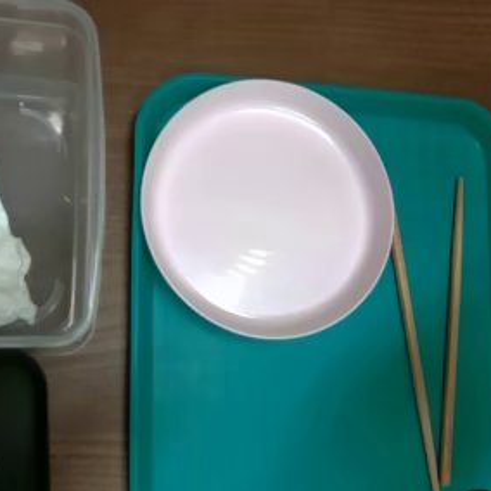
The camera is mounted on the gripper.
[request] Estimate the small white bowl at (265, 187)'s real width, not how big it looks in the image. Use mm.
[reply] 188 millimetres
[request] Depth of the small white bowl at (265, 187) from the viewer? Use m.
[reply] 0.415 metres
